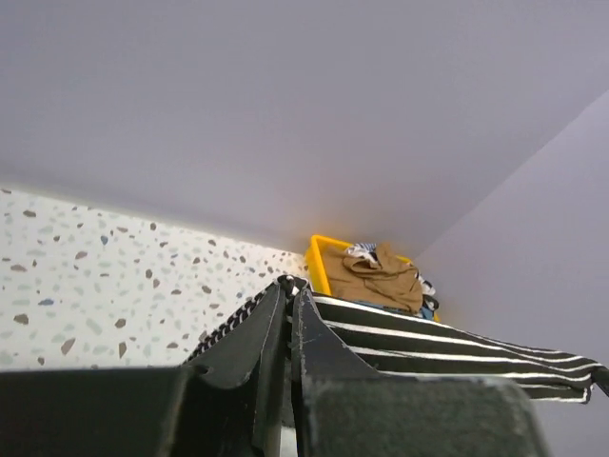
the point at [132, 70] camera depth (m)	0.577
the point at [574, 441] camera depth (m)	0.030
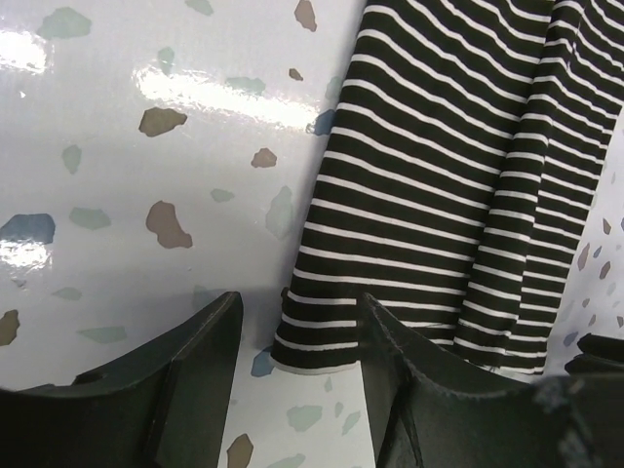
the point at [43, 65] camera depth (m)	0.108
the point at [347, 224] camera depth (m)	0.161
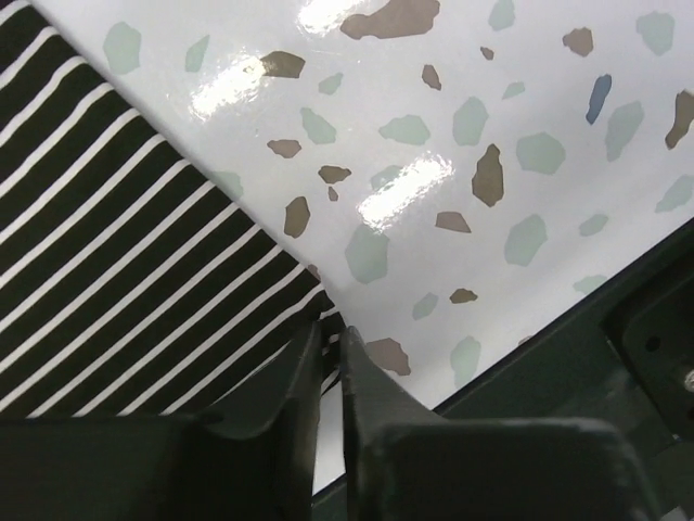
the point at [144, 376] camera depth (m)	0.146
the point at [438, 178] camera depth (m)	0.145
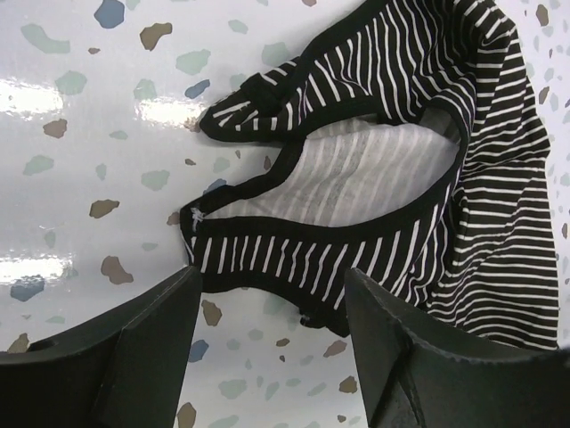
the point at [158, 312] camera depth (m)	0.099
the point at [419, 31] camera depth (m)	0.246
